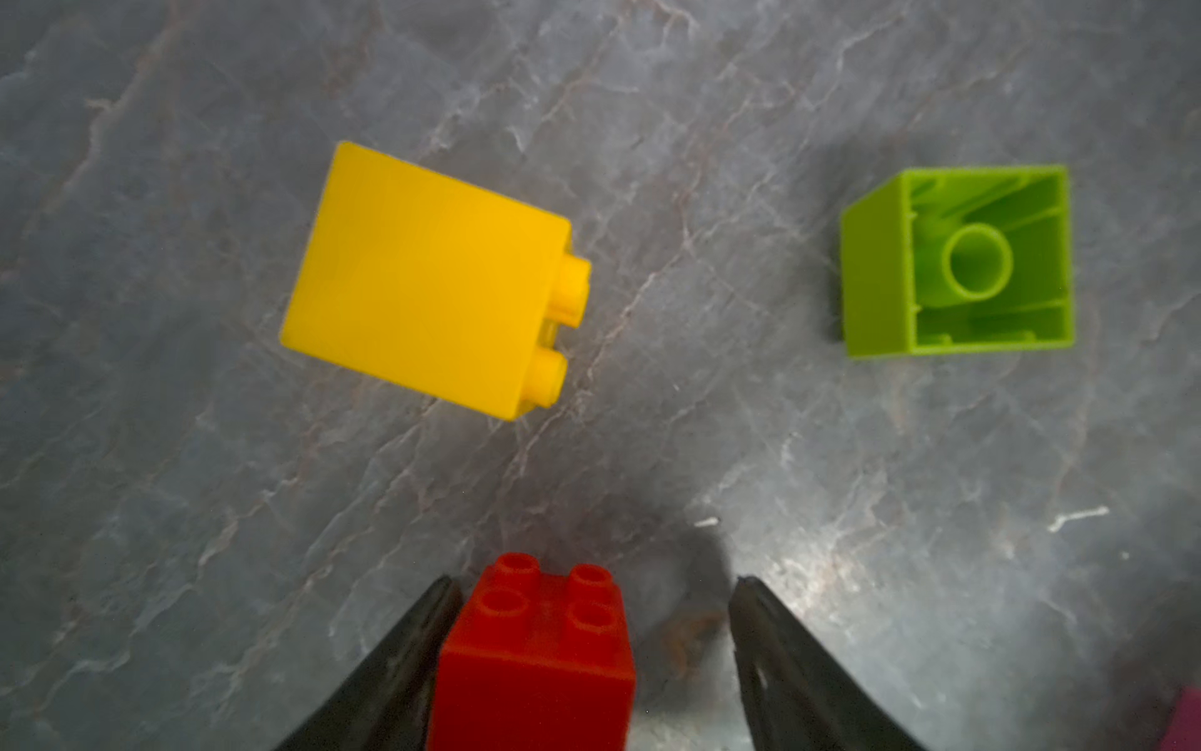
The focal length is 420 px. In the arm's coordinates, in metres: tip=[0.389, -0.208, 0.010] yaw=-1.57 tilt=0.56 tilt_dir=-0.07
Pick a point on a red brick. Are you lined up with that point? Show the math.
Red brick: pixel (533, 655)
Going straight down, the gripper lands at: (597, 615)
Gap right in the image: about -0.011 m
Gap up in the image: about 0.007 m, ignoring height (the point only appears below the landing spot because of the viewpoint)
Image right, in the arm's axes = (cos(yaw), sin(yaw)) = (cos(-1.57), sin(-1.57)) = (0.001, -1.000)
Image up, in the arm's axes = (-sin(yaw), cos(yaw)) = (1.000, 0.001)
Move = gap right * image right + gap up * image up = -0.011 * (0.001, -1.000) + 0.007 * (1.000, 0.001) = (0.007, 0.011) m
Target = tip + move = (0.389, -0.208) + (0.007, 0.011) = (0.396, -0.197) m
Length of the move = sqrt(0.007^2 + 0.011^2) = 0.013 m
Lined up (within 0.02 m)? 0.013 < 0.02, so yes
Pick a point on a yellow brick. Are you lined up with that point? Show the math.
Yellow brick: pixel (430, 280)
Going straight down, the gripper lands at: (597, 615)
Gap right in the image: about -0.028 m
Gap up in the image: about 0.062 m
Image right, in the arm's axes = (cos(yaw), sin(yaw)) = (cos(-1.57), sin(-1.57)) = (0.001, -1.000)
Image up, in the arm's axes = (-sin(yaw), cos(yaw)) = (1.000, 0.001)
Move = gap right * image right + gap up * image up = -0.028 * (0.001, -1.000) + 0.062 * (1.000, 0.001) = (0.062, 0.028) m
Target = tip + move = (0.389, -0.208) + (0.062, 0.028) = (0.451, -0.180) m
Length of the move = sqrt(0.062^2 + 0.028^2) = 0.068 m
Lined up (within 0.02 m)? 0.068 >= 0.02, so no
